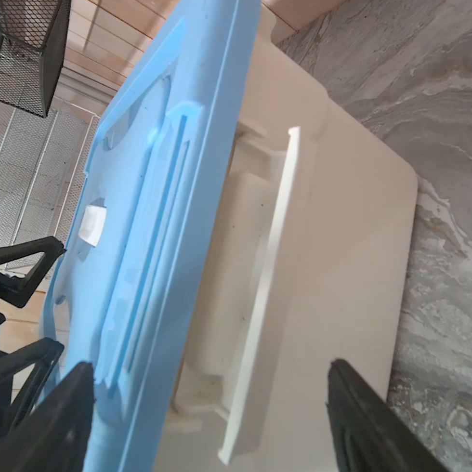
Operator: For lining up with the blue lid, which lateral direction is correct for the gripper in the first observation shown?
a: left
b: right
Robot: a: left
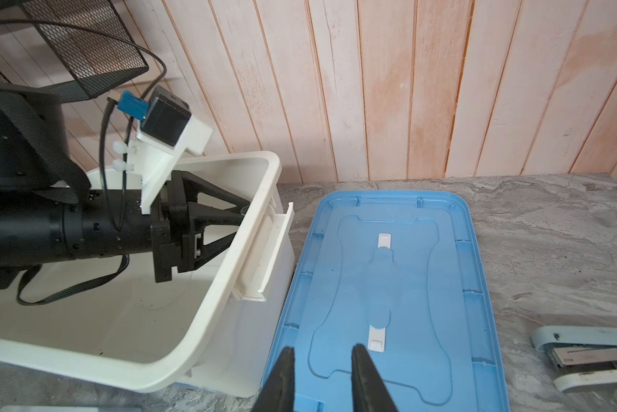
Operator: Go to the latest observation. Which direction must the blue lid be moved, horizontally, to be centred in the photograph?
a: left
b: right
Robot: a: left
